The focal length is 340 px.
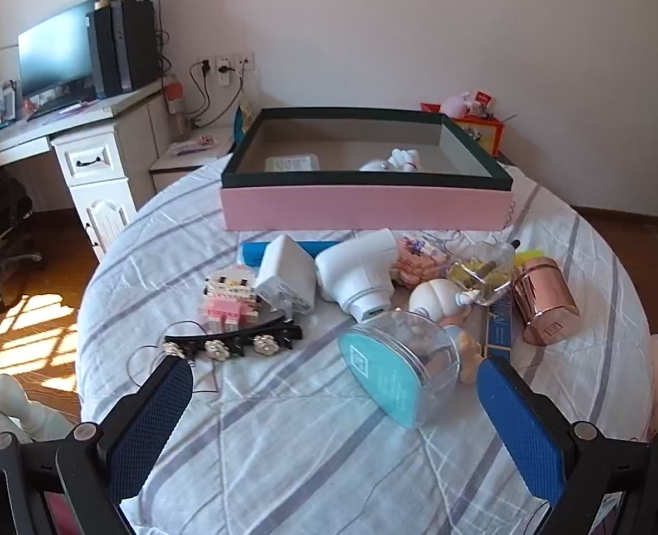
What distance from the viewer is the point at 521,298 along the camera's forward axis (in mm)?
224

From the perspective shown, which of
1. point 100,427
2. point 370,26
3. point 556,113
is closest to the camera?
point 100,427

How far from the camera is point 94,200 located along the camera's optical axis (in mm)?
1040

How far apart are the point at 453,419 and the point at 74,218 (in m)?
2.25

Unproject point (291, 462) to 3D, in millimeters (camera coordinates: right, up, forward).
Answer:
(-20, -101, 157)

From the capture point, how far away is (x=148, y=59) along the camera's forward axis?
1047 mm

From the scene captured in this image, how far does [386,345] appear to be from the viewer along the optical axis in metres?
0.16

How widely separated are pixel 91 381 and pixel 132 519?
0.346 ft

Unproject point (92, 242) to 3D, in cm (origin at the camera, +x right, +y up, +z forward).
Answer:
(-96.7, 9.5, 116.2)

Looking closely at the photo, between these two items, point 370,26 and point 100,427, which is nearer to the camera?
point 100,427

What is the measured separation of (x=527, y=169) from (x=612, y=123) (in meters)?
0.71

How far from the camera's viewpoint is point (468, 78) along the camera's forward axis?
1.30 metres

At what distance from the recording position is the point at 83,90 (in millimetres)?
1110

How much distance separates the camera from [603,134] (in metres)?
1.42

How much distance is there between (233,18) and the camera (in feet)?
3.65

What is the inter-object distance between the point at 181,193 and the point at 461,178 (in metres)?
0.31

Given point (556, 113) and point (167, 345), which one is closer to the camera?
point (167, 345)

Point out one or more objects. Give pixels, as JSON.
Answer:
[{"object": "clear jar", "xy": [404, 371]}]
